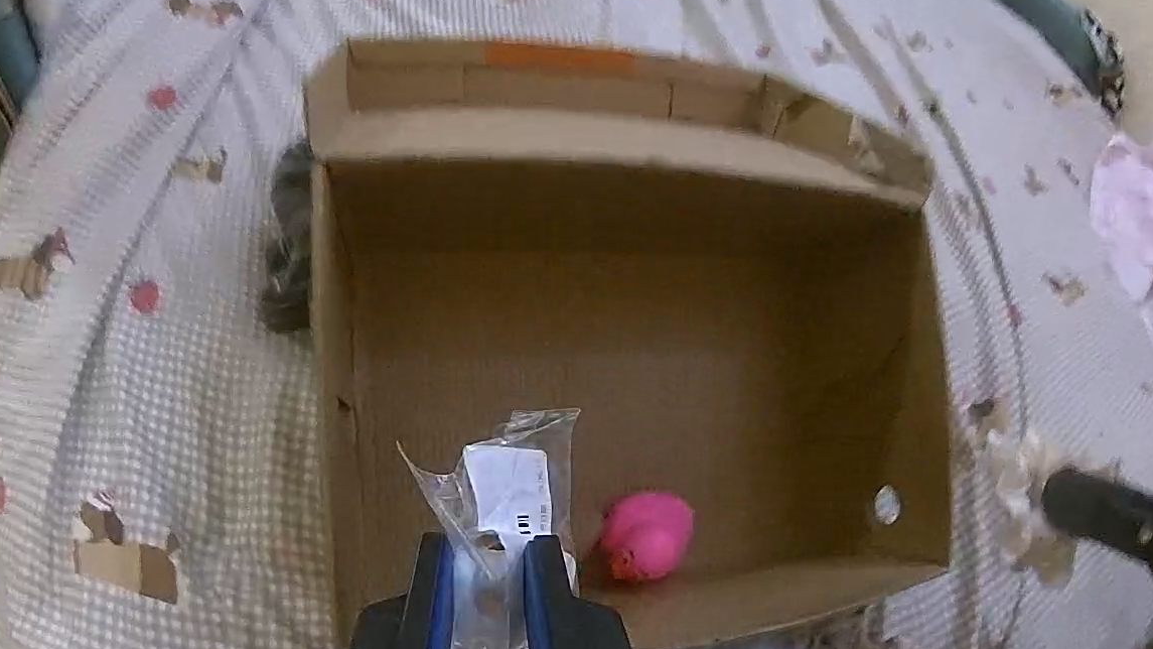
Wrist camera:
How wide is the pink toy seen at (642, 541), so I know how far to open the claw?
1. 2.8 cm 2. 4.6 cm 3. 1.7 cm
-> 2
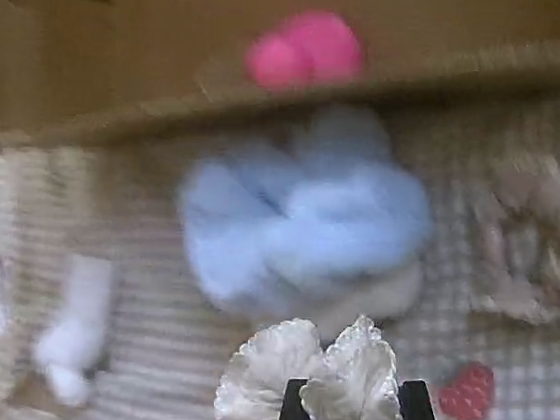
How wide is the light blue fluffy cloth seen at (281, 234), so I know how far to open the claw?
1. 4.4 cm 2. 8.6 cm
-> 2
